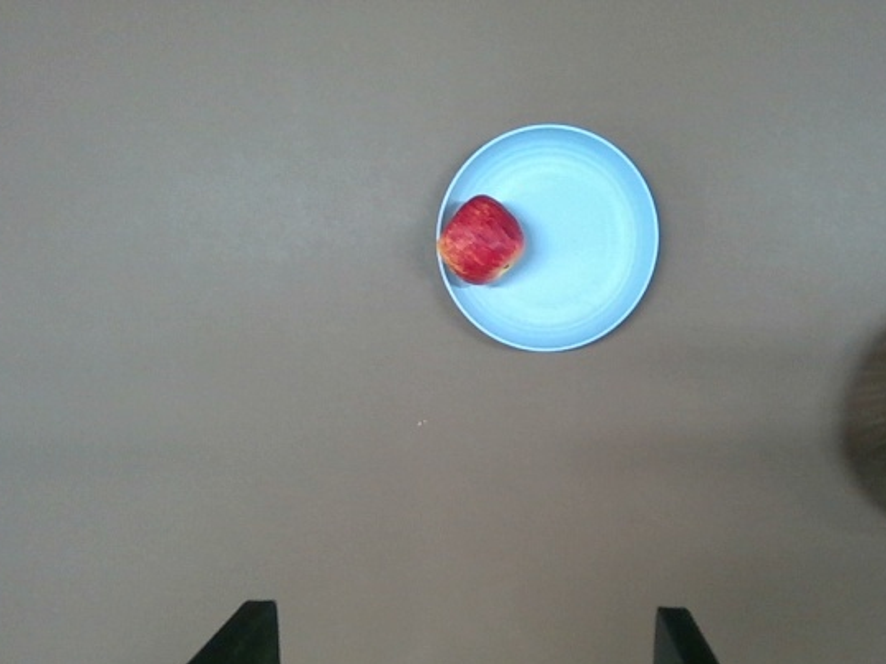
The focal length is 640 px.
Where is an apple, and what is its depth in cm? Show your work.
Position in the image: (481, 239)
Edge pixels: (452, 271), (510, 212)
Span in the image = √((510 − 452)² + (271 − 212)²) = 83 px
Actual span ≈ 7.0 cm
Depth = focal length × actual span ÷ span in the image = 640 × 7.0 ÷ 83 = 54.0 cm
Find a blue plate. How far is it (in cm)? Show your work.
Position in the image: (573, 190)
Edge pixels: (547, 126), (547, 350)
Span in the image = 350 − 126 = 224 px
Actual span ≈ 19.9 cm
Depth = focal length × actual span ÷ span in the image = 640 × 19.9 ÷ 224 = 56.9 cm
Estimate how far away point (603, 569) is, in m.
0.66
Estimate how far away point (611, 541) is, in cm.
65.7
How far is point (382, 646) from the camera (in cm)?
69.3
